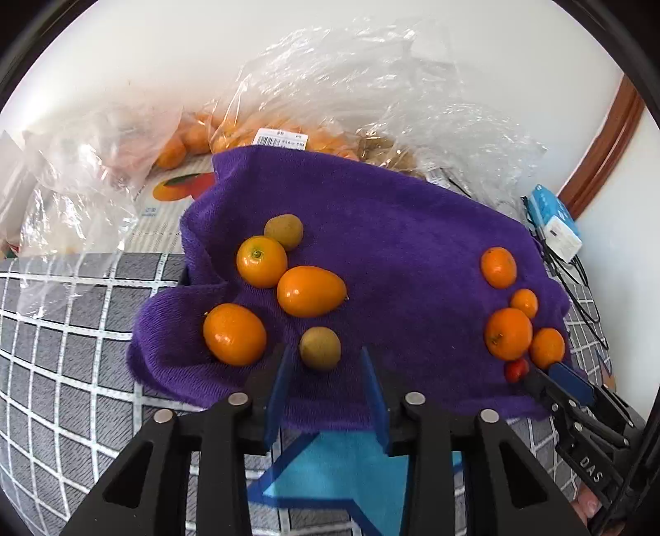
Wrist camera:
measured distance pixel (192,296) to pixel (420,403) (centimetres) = 11.8
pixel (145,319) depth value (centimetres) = 10.5
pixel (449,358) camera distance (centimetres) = 16.3
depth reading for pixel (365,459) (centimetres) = 12.3
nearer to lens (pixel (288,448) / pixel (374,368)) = pixel (374,368)
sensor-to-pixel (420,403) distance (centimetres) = 7.1
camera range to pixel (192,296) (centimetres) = 12.2
